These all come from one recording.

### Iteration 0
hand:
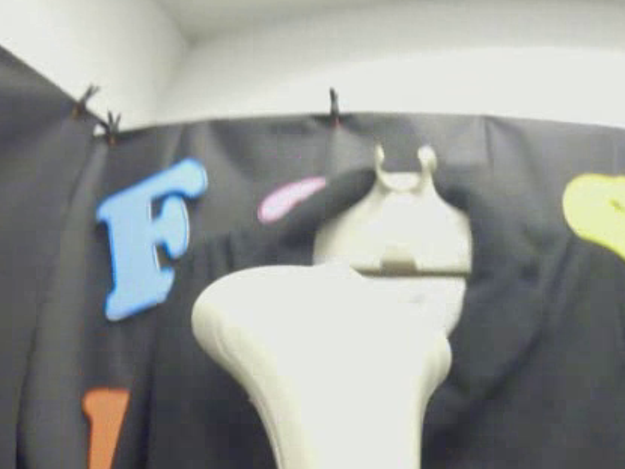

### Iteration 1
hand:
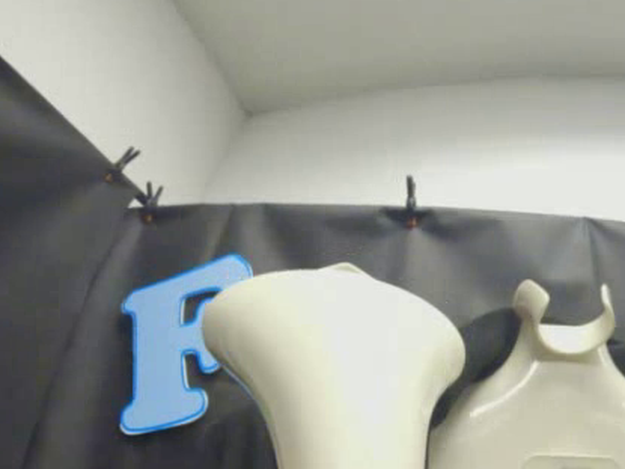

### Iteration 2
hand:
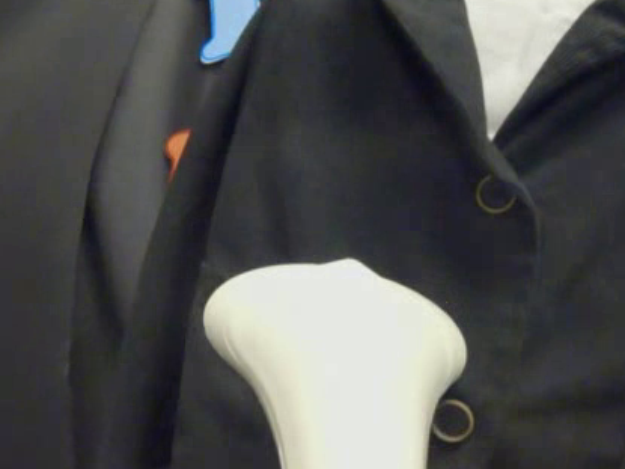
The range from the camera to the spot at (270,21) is 32 centimeters.
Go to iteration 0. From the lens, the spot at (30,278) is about 81 centimeters away.
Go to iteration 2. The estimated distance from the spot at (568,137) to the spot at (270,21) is 22 centimeters.
